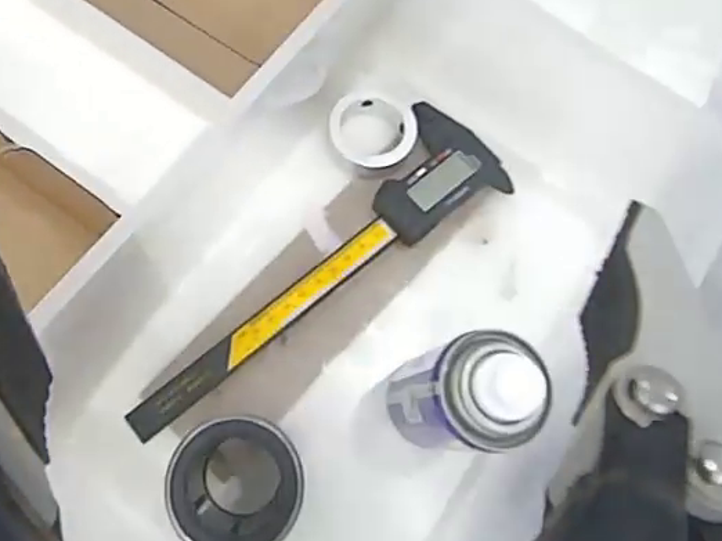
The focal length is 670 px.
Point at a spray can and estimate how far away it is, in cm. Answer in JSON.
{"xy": [483, 392], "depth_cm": 23.1}
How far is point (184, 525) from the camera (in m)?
0.234
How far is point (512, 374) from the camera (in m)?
0.232
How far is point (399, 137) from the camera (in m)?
0.379
